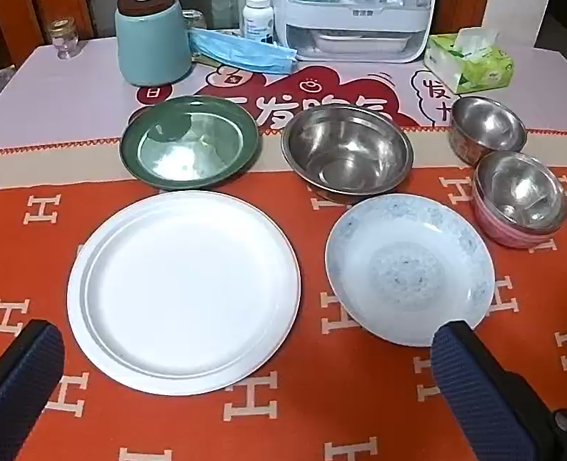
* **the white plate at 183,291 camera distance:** 16.6 in.
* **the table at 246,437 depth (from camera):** 13.5 in.
